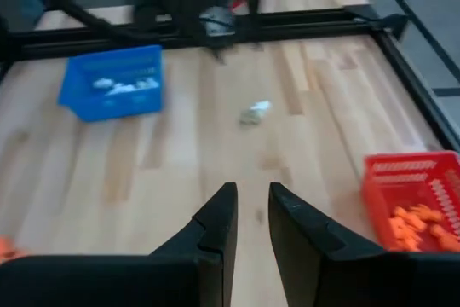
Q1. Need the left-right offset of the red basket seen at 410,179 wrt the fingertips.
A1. About 0.220 m right, I think.

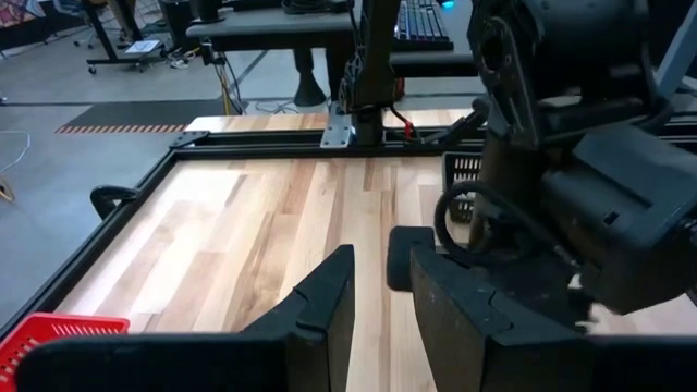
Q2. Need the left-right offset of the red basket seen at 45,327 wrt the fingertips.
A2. About 0.318 m left, I think.

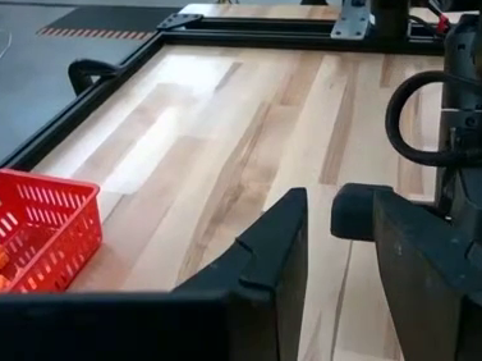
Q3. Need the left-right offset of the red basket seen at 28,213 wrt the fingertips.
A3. About 0.262 m left, I think.

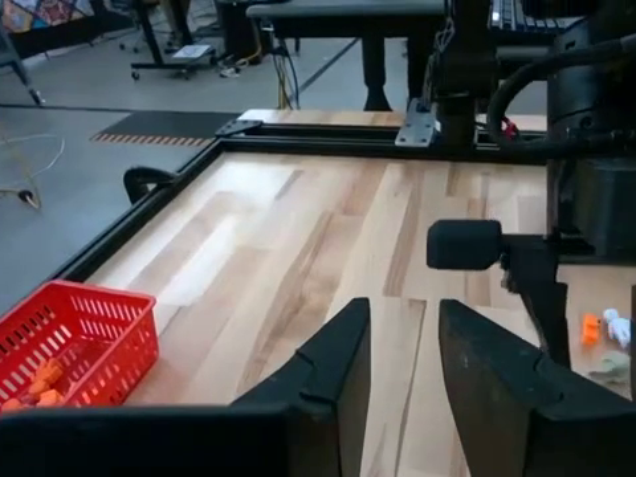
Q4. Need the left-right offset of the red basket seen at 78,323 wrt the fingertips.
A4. About 0.264 m left, I think.

